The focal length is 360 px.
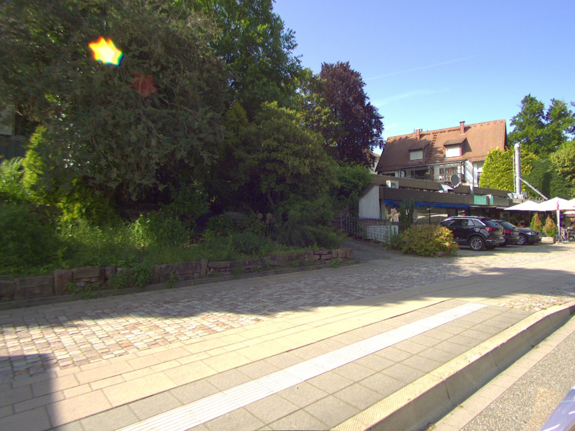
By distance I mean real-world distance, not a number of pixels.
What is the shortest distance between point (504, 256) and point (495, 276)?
486 centimetres

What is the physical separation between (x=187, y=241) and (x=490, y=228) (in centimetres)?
1325

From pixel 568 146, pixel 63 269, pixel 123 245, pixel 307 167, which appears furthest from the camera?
pixel 568 146

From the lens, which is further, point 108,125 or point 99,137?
point 108,125

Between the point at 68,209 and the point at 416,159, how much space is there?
5267cm

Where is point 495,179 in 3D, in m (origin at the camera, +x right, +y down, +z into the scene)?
(24.38, -4.10, 41.06)

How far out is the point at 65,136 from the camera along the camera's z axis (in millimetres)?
6648

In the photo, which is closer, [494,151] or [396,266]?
[396,266]

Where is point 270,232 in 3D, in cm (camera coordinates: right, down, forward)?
(-52, 51, 1118)

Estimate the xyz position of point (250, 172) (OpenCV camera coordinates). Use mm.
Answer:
(-1109, -1253, 10793)

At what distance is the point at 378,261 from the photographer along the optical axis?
36.5 ft

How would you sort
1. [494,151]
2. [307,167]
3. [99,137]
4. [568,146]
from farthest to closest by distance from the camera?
[494,151], [568,146], [307,167], [99,137]

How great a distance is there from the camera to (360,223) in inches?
664

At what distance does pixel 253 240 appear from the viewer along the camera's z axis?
29.6 ft

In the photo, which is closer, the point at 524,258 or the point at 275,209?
the point at 275,209

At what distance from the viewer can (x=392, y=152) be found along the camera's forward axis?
5862 cm

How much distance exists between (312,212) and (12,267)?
698 centimetres

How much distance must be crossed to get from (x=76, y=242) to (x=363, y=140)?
1828 inches

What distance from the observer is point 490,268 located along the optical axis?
9771 millimetres

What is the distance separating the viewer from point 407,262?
36.0 ft

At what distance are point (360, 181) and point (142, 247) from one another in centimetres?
1179

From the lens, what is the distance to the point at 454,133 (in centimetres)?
5475

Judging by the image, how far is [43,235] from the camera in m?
7.84
